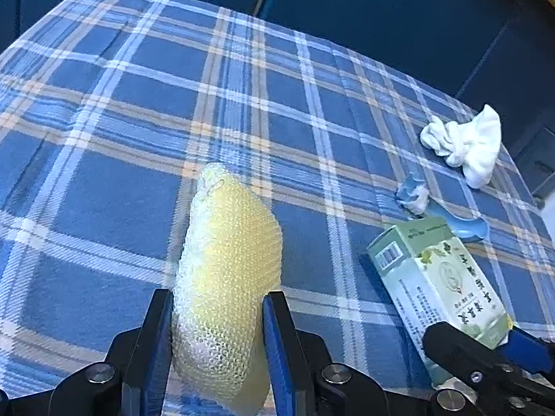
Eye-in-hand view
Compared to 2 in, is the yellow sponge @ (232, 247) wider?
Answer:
no
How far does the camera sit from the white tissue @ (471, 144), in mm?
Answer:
283 mm, roughly.
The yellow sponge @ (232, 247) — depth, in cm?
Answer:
I'd say 12.5 cm.
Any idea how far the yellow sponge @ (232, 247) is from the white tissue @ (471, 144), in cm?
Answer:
approx 27.7 cm
